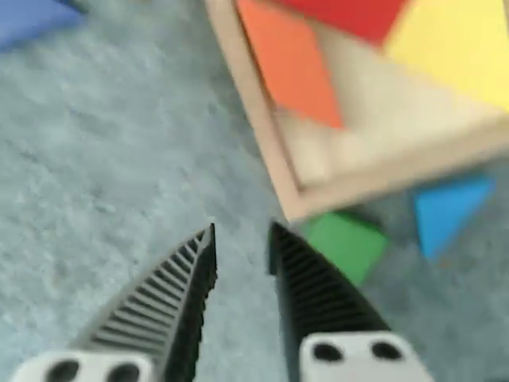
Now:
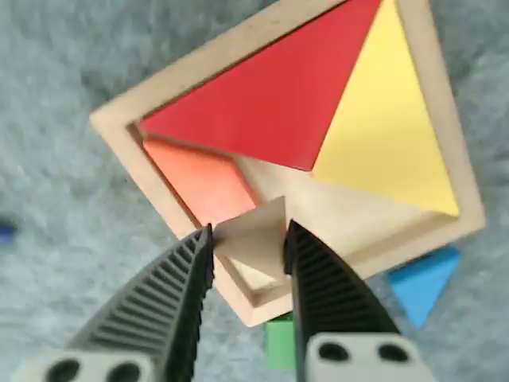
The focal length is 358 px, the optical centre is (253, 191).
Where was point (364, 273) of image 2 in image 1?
[400, 175]
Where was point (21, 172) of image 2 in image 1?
out of view
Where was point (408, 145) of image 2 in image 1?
[483, 43]
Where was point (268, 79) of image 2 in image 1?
out of view
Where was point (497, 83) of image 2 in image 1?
out of view
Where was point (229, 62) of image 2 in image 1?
out of view
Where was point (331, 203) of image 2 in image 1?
[391, 89]
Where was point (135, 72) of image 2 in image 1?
out of view
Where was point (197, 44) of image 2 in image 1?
out of view
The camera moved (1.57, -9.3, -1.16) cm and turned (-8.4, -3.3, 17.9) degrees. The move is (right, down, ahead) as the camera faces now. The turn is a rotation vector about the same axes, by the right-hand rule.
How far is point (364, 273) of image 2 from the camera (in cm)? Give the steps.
In image 1: (400, 175)
Lens distortion: small
Without the rotation = (400, 175) rotated by (8.4, 3.3, -17.9) degrees = (408, 71)
Disparity in y = 71 - 273 = -202 px
Pixels from centre = 71 - 191 = -120 px
Depth = (focal length * move down - pixels from centre * move ahead) / disparity = (358 * (-9.3) - (-120) * (-1.16)) / (-202) = (-3329.4 - 139.2) / (-202) = -3468.6 / (-202) = 17.2 cm
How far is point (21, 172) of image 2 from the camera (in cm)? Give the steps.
In image 1: out of view, so can't triangulate
Depth by eye ≈ 15.6 cm
